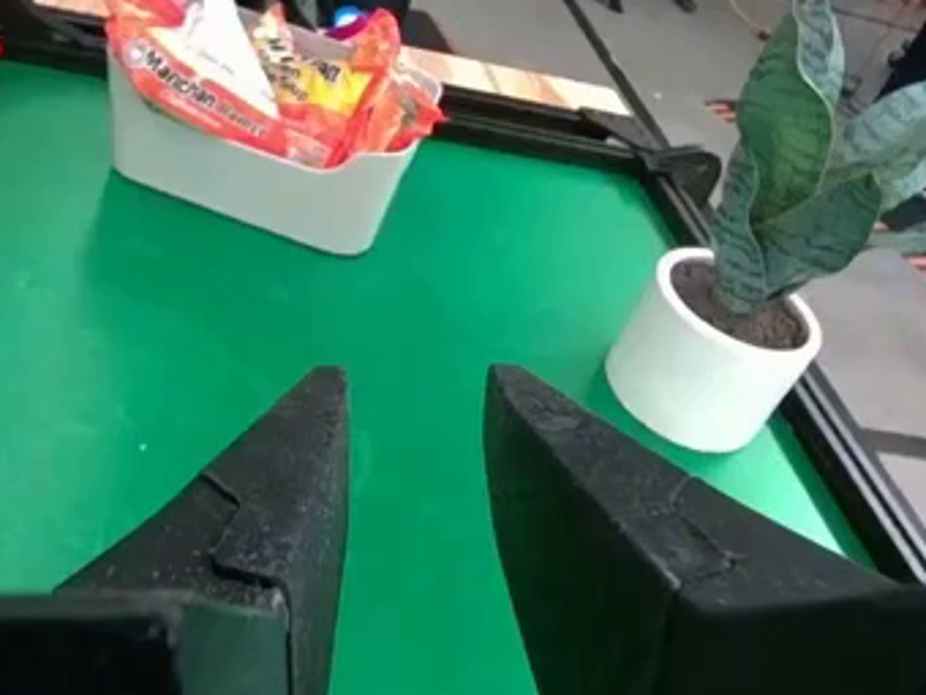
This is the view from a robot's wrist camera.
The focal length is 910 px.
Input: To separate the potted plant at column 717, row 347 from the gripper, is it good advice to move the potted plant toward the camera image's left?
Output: no
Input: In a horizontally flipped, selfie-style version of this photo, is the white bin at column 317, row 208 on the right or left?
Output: right
